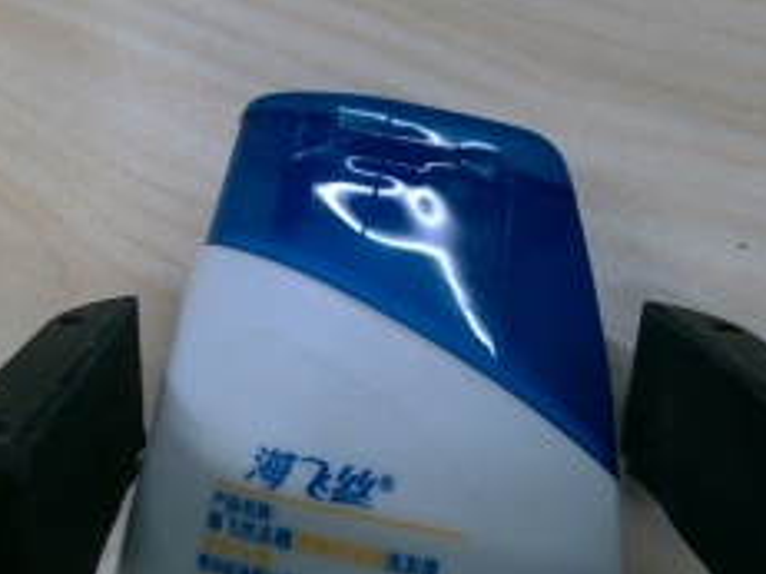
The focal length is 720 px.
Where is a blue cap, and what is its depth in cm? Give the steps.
Pixel: (406, 197)
Edges: (247, 116), (598, 317)
Size in the image = sqrt((598 - 247)^2 + (317 - 116)^2) = 404 px
Physical size: about 4.7 cm
Depth = focal length * physical size / size in the image = 720 * 4.7 / 404 = 8.4 cm
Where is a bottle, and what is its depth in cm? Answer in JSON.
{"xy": [369, 535], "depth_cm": 7.2}
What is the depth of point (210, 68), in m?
0.120
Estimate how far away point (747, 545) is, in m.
0.070
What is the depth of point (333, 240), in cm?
8.0
